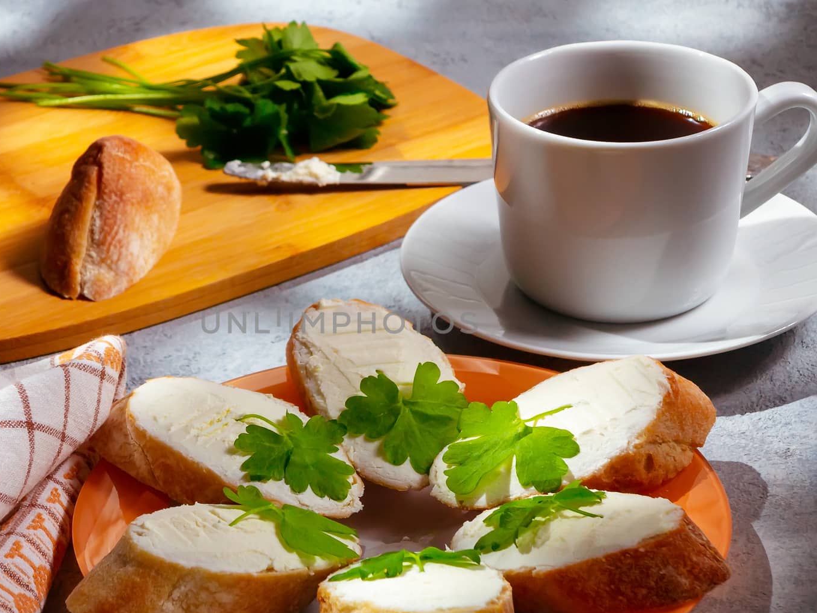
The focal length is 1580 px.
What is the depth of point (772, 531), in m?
0.436
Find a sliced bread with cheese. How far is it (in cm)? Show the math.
Position in the image: (196, 576)
Endpoints: (75, 588), (357, 550)
Apparent size = √((357 − 75)² + (588 − 550)²) = 285 px
Physical size ≈ 7.1 cm
Distance = focal length × physical size / apparent size = 1580 × 7.1 / 285 = 39.4 cm
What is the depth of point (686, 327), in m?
0.491
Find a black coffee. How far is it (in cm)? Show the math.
Position in the image: (621, 121)
Endpoints: (527, 121), (711, 125)
Apparent size = √((711 − 527)² + (125 − 121)²) = 184 px
Physical size ≈ 6.0 cm
Distance = focal length × physical size / apparent size = 1580 × 6.0 / 184 = 51.5 cm
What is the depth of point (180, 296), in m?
0.550
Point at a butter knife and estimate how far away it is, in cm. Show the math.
Position in the image: (393, 173)
Endpoints: (228, 173), (773, 158)
Apparent size = √((773 − 228)² + (173 − 158)²) = 545 px
Physical size ≈ 20.9 cm
Distance = focal length × physical size / apparent size = 1580 × 20.9 / 545 = 60.6 cm
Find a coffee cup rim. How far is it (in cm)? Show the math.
Position in the image: (621, 146)
Endpoints: (487, 94), (756, 100)
Apparent size = √((756 − 487)² + (100 − 94)²) = 269 px
Physical size ≈ 8.0 cm
Distance = focal length × physical size / apparent size = 1580 × 8.0 / 269 = 47.0 cm
